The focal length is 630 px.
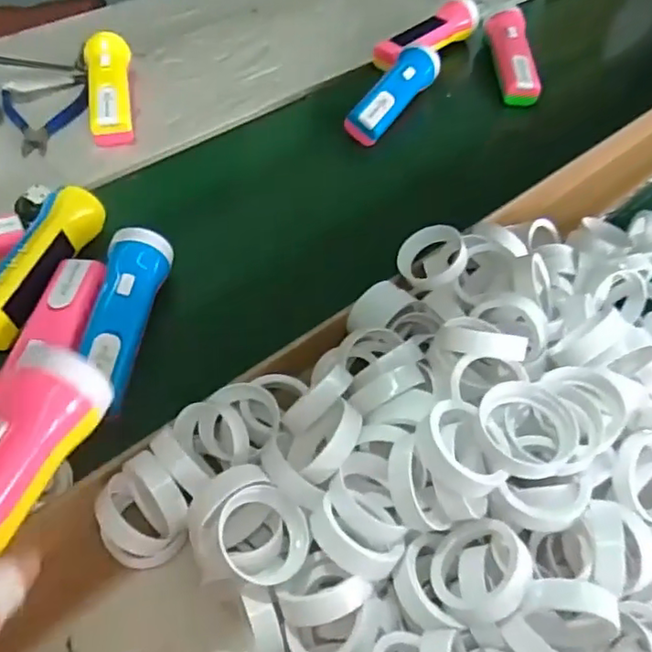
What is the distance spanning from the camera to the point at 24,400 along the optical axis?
1.039 feet

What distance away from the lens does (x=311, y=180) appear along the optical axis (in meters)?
0.72

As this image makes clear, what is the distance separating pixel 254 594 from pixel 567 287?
0.35 meters

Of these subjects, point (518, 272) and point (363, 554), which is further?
point (518, 272)

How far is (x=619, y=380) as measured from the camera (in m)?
0.42

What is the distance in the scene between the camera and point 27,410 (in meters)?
0.31

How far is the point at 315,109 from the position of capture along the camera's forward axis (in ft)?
2.40

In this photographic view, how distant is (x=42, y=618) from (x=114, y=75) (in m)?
0.57

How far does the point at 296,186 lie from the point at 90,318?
0.31 metres

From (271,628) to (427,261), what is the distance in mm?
291

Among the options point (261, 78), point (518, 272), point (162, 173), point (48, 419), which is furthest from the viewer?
point (261, 78)

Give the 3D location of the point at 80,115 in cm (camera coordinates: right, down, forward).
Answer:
(-27.4, -23.4, 69.4)

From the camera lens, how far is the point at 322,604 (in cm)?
33.6

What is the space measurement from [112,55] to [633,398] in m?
0.65

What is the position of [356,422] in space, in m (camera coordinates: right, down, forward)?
(0.018, 0.057, 0.372)

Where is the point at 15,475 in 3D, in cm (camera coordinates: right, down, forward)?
(-14.8, 7.1, 29.8)

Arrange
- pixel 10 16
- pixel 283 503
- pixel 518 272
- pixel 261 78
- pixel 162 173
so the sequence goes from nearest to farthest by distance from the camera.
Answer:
1. pixel 283 503
2. pixel 518 272
3. pixel 162 173
4. pixel 261 78
5. pixel 10 16

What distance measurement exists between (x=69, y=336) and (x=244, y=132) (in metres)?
0.34

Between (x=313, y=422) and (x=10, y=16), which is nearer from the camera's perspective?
(x=313, y=422)

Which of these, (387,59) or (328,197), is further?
(387,59)

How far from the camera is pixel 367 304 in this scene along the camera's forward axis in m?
0.49

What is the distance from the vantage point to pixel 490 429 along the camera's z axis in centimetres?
35.5

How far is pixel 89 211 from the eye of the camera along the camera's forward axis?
56.3cm
